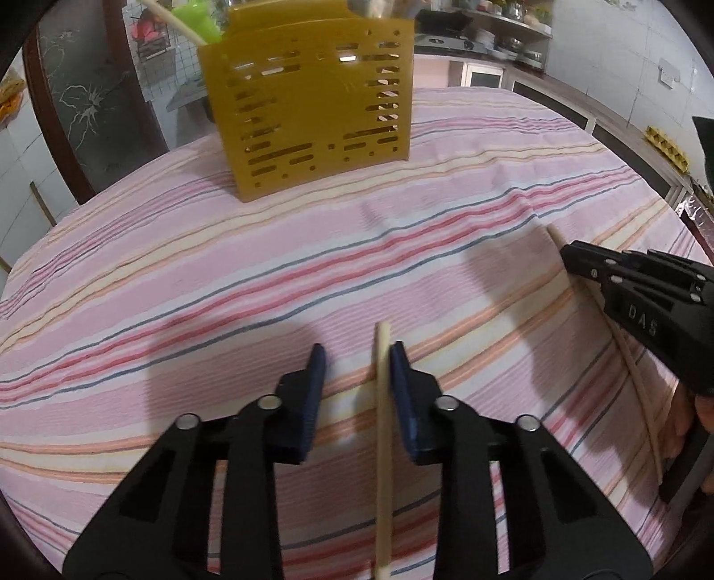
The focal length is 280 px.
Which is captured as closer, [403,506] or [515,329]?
[403,506]

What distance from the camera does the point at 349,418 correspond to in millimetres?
109

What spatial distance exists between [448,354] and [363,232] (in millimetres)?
90

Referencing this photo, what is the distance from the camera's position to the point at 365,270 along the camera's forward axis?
15.3 centimetres

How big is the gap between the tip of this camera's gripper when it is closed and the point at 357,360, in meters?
0.007

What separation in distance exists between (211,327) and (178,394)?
0.042 metres

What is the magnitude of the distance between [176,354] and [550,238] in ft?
0.840

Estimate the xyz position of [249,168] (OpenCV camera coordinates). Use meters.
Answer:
(-0.080, -0.086, 0.182)

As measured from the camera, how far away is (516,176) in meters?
0.210

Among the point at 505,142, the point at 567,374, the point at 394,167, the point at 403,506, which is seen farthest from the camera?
the point at 505,142

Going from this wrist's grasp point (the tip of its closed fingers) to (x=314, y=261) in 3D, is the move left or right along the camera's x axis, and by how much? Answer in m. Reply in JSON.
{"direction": "left", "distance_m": 0.024}

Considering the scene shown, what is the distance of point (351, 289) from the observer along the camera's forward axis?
0.146 metres

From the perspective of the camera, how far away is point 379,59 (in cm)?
14.9

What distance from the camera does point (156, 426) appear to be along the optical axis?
0.100 m

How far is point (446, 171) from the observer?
212mm

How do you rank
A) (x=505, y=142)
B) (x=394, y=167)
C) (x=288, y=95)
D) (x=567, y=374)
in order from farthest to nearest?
(x=505, y=142)
(x=394, y=167)
(x=288, y=95)
(x=567, y=374)

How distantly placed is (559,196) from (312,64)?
235 mm

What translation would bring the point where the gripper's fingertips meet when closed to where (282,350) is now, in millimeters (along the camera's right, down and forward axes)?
(-36, -3, -3)

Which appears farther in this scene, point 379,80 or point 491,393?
point 379,80

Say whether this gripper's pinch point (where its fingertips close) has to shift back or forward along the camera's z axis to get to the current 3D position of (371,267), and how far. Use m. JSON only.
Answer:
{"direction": "forward", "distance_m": 0.024}

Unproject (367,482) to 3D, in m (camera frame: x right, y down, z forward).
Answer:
(0.004, 0.082, 0.092)

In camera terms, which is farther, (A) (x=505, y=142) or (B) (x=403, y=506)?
(A) (x=505, y=142)

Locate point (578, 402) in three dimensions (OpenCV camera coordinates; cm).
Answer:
(11.8, 6.3, 10.0)

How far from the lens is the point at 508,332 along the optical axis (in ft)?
0.420

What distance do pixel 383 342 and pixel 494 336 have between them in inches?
2.29

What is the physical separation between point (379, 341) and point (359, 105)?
168 millimetres

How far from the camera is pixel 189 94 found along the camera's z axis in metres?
0.589
